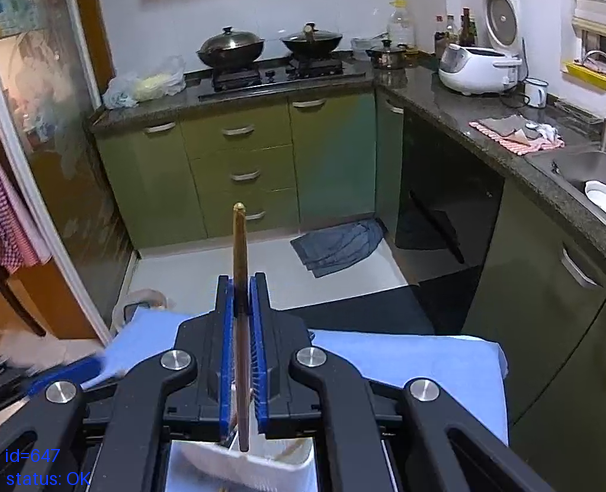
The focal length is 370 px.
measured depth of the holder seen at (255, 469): 11.0 inches
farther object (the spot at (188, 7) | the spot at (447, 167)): the spot at (188, 7)
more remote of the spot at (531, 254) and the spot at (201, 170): the spot at (201, 170)
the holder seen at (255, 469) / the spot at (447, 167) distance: 40.8 inches
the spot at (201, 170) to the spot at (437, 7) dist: 57.1 inches
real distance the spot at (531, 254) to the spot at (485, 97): 28.6 inches
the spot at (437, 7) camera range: 57.8 inches
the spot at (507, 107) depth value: 42.1 inches
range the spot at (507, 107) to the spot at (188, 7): 63.5 inches
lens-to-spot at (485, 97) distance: 46.4 inches
